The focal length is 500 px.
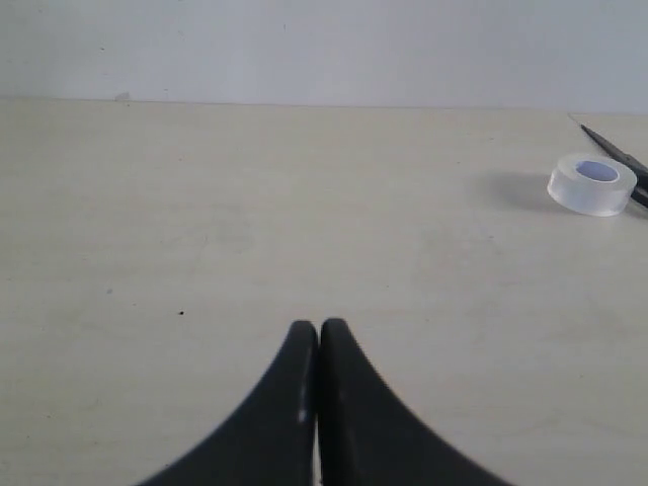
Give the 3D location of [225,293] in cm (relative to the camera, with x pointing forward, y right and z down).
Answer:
(36.6, -7.1, 5.1)

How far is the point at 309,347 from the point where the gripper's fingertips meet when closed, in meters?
0.020

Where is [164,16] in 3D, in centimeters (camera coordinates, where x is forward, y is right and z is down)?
(58.3, -18.3, -23.9)

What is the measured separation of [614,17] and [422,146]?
0.280m

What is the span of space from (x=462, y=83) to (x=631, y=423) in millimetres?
461

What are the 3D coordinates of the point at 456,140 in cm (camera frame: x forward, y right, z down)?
(58.7, 15.7, -9.7)

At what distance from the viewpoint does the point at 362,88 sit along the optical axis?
643 millimetres

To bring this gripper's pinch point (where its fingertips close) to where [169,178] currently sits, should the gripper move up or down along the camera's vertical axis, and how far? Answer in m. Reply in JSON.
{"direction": "up", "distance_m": 0.076}

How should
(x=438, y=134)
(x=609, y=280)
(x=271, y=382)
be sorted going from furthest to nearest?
(x=438, y=134), (x=609, y=280), (x=271, y=382)

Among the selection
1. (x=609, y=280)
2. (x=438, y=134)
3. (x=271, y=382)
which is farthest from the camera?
(x=438, y=134)

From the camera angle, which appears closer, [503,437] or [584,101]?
[503,437]

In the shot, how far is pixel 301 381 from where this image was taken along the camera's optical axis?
8.8cm

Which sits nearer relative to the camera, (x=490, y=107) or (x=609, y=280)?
(x=609, y=280)

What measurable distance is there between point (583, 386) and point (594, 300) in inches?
3.43

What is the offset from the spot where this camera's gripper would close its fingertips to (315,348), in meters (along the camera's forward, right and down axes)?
(-0.019, -0.001, -0.006)

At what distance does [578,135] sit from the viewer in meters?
0.611

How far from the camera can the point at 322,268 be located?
0.391 m

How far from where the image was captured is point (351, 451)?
6.7 cm

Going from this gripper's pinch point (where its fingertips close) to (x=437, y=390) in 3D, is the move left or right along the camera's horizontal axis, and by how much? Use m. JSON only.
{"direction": "right", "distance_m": 0.070}

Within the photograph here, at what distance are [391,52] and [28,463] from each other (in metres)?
0.542

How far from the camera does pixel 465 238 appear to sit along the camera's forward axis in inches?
16.90

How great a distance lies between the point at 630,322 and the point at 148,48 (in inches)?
22.34

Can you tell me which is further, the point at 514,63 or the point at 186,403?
the point at 514,63

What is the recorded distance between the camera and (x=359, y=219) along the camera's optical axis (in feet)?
1.468

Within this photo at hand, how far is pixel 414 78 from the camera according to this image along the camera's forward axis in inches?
25.06

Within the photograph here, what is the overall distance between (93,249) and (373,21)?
15.86 inches

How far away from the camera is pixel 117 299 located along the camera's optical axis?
357mm
